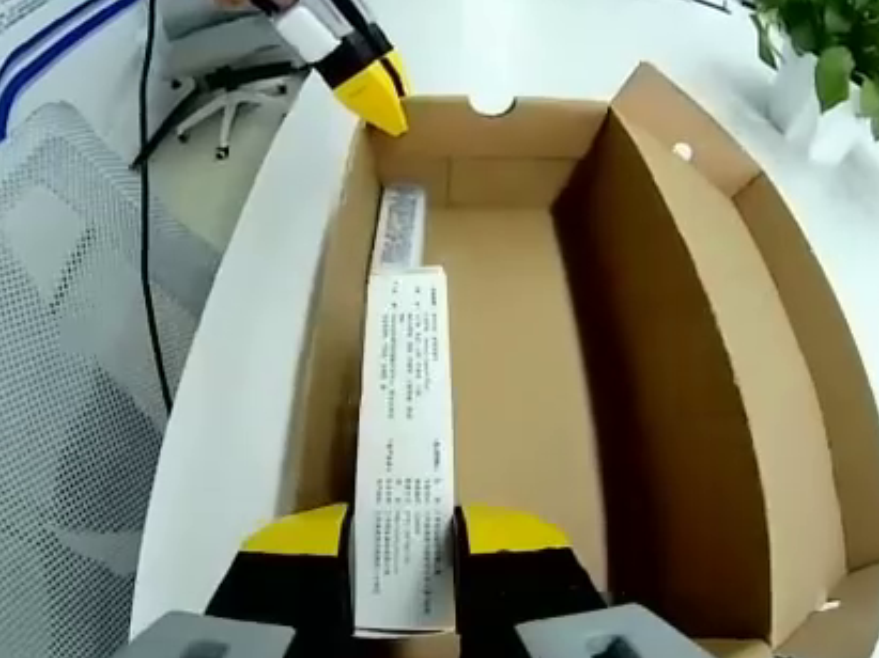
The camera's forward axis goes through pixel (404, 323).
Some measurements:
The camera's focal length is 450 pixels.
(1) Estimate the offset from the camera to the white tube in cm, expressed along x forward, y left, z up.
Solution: (26.2, 0.1, 4.9)
